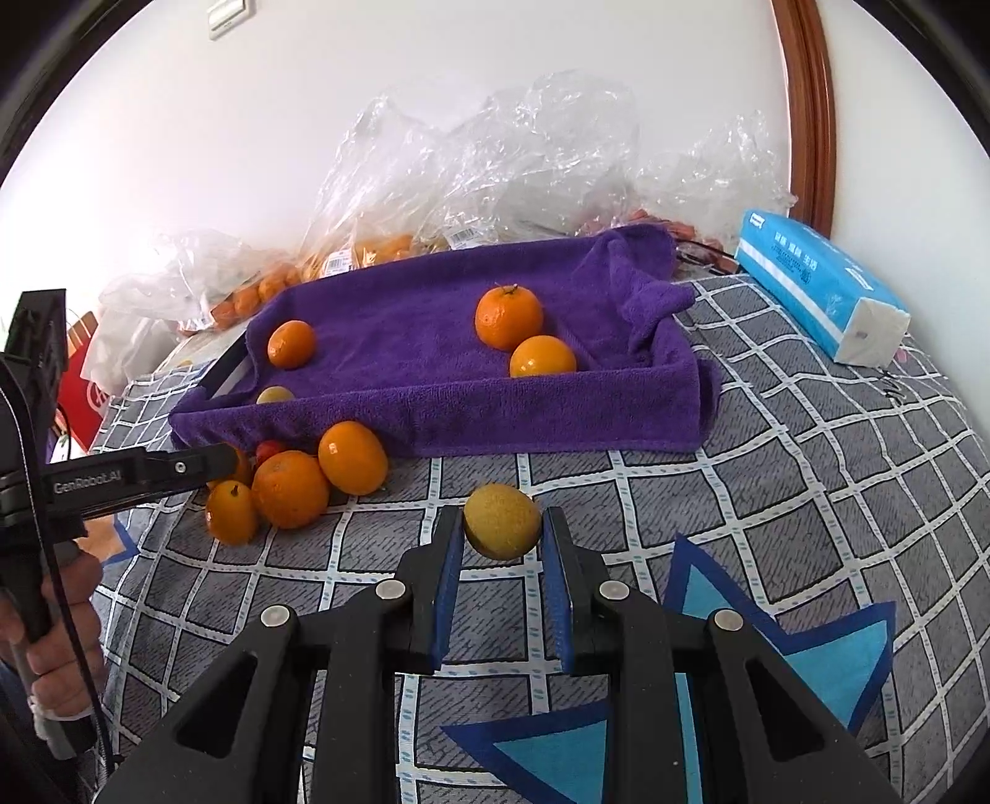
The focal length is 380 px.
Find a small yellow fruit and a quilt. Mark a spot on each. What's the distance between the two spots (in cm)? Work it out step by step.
Small yellow fruit: at (501, 521), depth ≈ 10.8 cm
Quilt: at (804, 495), depth ≈ 12.0 cm
Gap across the image ≈ 12.6 cm
Depth gap = 12.0 - 10.8 = 1.2 cm
Total distance = √(gap across the image² + depth gap²) = √(12.6² + 1.2²) = 12.7 cm
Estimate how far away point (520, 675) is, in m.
0.103
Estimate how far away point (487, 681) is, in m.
0.102
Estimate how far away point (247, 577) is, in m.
0.139
